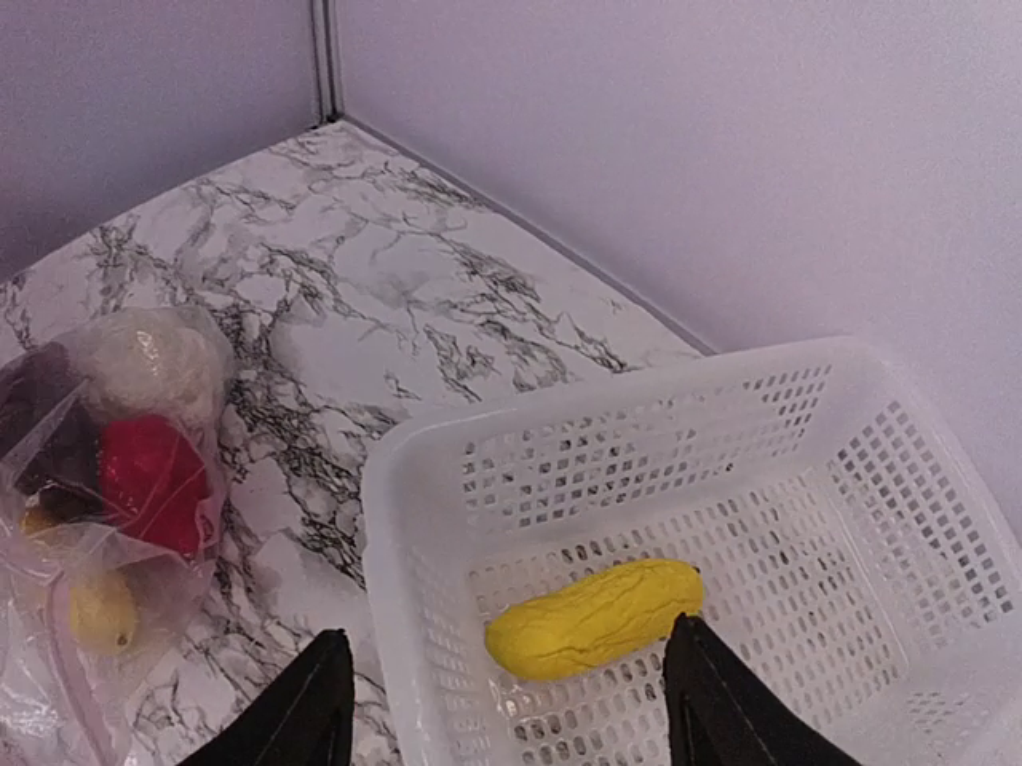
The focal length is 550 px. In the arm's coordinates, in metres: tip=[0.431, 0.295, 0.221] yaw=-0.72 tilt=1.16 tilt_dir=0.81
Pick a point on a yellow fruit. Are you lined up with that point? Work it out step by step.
Yellow fruit: pixel (562, 634)
Spot straight below the gripper: (475, 721)
Offset right in the image: about 0.043 m
Offset up in the image: about 0.043 m
Image right, in the arm's axes = (cos(yaw), sin(yaw)) = (cos(-0.72), sin(-0.72)) = (0.752, -0.659)
Image up, in the arm's axes = (-sin(yaw), cos(yaw)) = (0.659, 0.752)
Move = offset right * image right + offset up * image up = 0.043 * (0.752, -0.659) + 0.043 * (0.659, 0.752) = (0.061, 0.004) m
New position = tip + move = (0.431, 0.295) + (0.061, 0.004) = (0.492, 0.299) m
Length of the move = sqrt(0.061^2 + 0.004^2) = 0.061 m
Lined up (within 0.02 m)? 0.061 >= 0.02, so no
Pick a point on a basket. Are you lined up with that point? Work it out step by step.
Basket: pixel (850, 541)
Spot straight below the gripper: (475, 721)
Offset right in the image: about 0.270 m
Offset up in the image: about 0.100 m
Image right, in the arm's axes = (cos(yaw), sin(yaw)) = (cos(-0.72), sin(-0.72)) = (0.752, -0.659)
Image up, in the arm's axes = (-sin(yaw), cos(yaw)) = (0.659, 0.752)
Move = offset right * image right + offset up * image up = 0.270 * (0.752, -0.659) + 0.100 * (0.659, 0.752) = (0.269, -0.103) m
New position = tip + move = (0.431, 0.295) + (0.269, -0.103) = (0.700, 0.192) m
Length of the move = sqrt(0.269^2 + (-0.103)^2) = 0.288 m
Lined up (within 0.02 m)? 0.288 >= 0.02, so no
